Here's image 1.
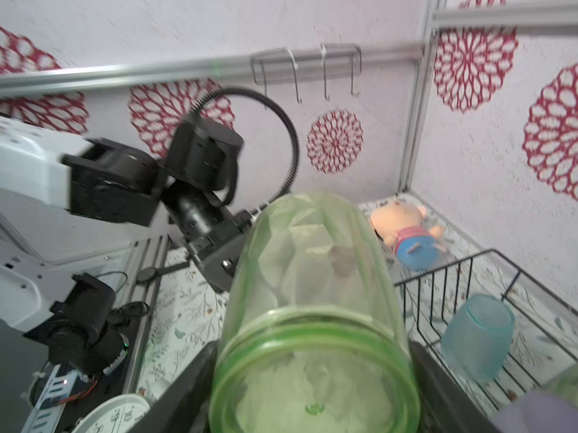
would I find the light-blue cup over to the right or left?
right
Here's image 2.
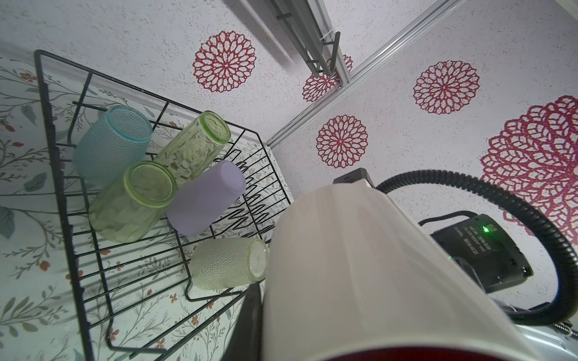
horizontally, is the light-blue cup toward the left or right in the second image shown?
left
